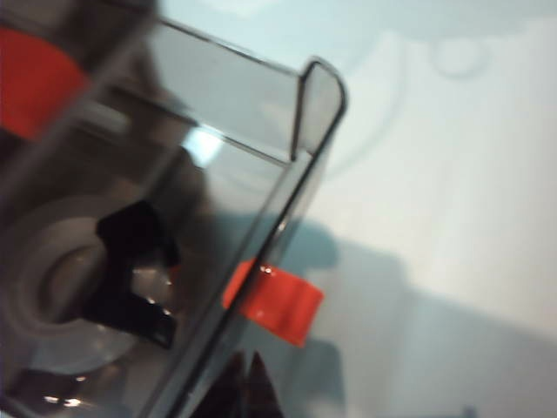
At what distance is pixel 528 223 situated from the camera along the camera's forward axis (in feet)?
0.69

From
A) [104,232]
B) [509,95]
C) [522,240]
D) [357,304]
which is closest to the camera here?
[104,232]

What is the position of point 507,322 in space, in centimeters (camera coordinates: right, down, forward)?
(10.3, 5.2, 18.4)

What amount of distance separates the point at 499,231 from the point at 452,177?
0.124 ft

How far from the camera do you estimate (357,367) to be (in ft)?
0.56

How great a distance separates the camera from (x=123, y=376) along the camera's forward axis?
16.3cm

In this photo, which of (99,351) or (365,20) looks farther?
(365,20)

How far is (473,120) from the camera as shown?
0.799ft

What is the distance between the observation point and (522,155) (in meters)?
0.23

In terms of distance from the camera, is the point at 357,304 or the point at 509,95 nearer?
the point at 357,304

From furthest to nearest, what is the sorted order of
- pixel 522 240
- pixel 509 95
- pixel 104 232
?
1. pixel 509 95
2. pixel 522 240
3. pixel 104 232

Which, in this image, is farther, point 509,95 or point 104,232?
point 509,95

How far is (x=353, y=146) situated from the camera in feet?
0.75

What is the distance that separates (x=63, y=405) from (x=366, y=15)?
29.1cm

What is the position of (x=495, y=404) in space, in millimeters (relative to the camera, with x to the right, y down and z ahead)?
(88, 82, 167)

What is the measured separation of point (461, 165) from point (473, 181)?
0.45 inches

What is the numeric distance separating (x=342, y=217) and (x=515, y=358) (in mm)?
100

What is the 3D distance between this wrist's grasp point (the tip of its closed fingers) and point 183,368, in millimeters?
83

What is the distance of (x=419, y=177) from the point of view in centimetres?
22.1

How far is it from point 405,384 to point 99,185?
17.1 cm

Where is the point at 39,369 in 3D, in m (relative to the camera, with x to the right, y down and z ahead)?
(-0.098, 0.064, 0.158)

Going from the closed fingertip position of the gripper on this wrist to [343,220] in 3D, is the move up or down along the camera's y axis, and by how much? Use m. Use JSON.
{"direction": "up", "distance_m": 0.032}

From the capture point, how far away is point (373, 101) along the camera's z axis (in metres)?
0.25

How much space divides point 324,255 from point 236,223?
0.05m

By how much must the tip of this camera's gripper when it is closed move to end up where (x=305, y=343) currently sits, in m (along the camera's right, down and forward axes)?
(0.018, 0.021, 0.079)

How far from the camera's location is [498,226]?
20.9cm

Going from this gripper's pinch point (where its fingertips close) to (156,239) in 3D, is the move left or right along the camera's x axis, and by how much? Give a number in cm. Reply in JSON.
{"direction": "left", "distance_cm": 4.5}
